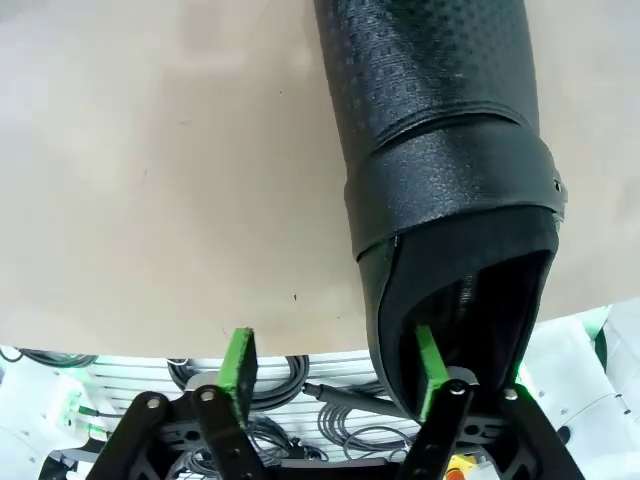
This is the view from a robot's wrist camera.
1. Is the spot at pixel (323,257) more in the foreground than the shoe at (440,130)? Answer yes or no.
No.
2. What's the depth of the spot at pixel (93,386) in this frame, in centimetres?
~46.3 centimetres.
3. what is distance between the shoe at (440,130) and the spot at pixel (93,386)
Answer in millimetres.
~600 millimetres.
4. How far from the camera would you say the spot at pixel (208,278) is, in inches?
~7.7 inches.
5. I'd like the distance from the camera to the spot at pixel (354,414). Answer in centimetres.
~52.3 centimetres.
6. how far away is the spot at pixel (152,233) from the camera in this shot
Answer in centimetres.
~17.9 centimetres.
